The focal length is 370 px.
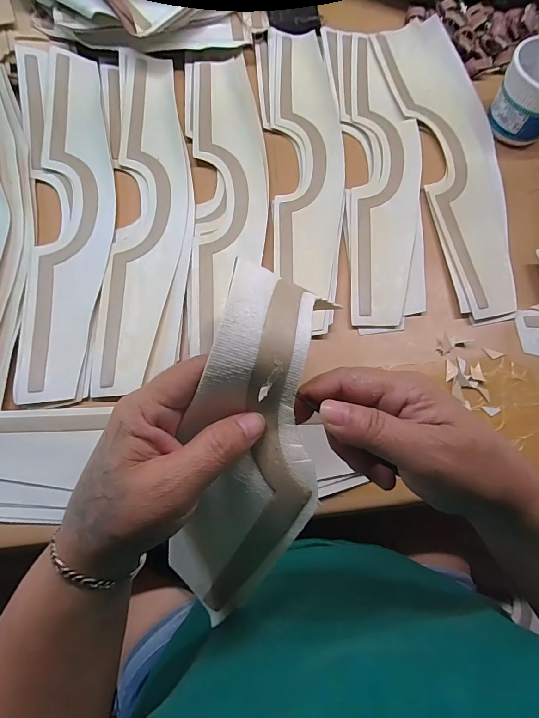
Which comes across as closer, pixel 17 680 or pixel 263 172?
pixel 17 680

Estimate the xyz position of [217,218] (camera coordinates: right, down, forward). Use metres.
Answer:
(-0.060, -0.163, 0.428)

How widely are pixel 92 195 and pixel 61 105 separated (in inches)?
5.53

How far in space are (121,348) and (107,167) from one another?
229 mm

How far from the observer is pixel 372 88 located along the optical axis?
19.26 inches

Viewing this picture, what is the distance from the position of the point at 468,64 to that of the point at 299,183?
0.939 feet

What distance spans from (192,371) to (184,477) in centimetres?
4.5

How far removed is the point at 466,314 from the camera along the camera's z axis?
39.9 centimetres

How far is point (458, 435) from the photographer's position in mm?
162

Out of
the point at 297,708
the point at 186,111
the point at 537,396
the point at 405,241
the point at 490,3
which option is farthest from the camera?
the point at 490,3

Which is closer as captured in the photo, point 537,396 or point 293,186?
point 537,396

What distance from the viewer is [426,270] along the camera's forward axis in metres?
0.411

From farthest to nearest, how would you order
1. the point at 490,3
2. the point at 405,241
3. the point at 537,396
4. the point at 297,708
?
the point at 490,3, the point at 405,241, the point at 537,396, the point at 297,708

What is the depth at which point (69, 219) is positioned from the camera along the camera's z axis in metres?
0.421

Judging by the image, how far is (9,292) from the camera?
0.385 meters

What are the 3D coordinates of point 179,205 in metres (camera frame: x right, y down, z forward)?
(-0.104, -0.178, 0.428)

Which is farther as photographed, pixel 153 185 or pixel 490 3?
pixel 490 3

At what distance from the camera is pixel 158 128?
1.499 ft

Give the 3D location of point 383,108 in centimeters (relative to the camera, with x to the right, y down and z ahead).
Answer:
(14.7, -32.3, 47.5)

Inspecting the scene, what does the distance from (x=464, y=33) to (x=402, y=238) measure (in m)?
0.329

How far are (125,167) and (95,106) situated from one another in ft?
0.340

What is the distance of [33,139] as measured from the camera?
0.446m

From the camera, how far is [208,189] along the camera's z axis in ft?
1.434
